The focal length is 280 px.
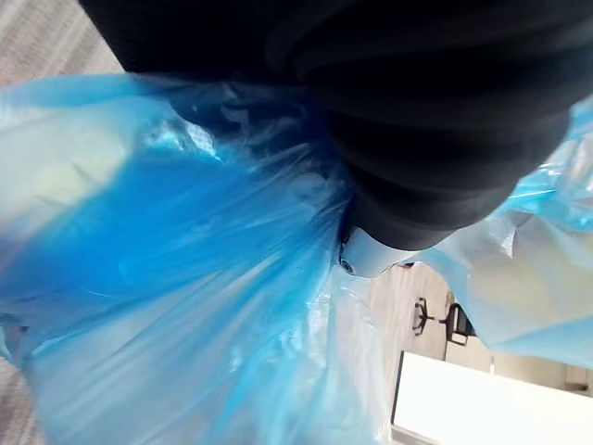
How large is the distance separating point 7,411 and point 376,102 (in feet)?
2.499

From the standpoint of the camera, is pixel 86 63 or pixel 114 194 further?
pixel 86 63

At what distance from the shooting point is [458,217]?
7.9 cm

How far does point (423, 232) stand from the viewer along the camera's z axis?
87 millimetres

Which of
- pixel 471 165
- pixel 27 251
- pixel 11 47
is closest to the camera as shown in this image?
pixel 471 165

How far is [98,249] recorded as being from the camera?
0.110 m

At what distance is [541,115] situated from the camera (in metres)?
0.052

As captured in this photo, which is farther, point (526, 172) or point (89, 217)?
point (89, 217)

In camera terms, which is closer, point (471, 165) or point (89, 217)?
point (471, 165)

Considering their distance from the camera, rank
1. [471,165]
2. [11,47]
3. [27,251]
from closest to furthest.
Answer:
[471,165] < [27,251] < [11,47]

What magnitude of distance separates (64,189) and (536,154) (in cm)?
14.5

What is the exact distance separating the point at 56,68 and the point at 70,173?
632 mm

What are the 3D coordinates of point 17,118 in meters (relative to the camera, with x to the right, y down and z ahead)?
(-0.102, -0.040, 0.099)

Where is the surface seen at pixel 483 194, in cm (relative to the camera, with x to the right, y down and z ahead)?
(4.5, -0.9, 7.1)

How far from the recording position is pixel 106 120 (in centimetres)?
10.4

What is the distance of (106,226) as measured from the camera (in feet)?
0.362

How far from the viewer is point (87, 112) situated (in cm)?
10.4

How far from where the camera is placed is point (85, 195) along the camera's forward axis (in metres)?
0.106

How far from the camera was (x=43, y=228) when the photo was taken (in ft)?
0.336

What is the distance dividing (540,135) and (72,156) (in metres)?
0.142

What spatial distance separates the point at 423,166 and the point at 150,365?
13.7 cm

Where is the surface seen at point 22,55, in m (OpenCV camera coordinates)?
(-0.496, -0.310, 0.484)

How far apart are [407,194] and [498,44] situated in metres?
0.038
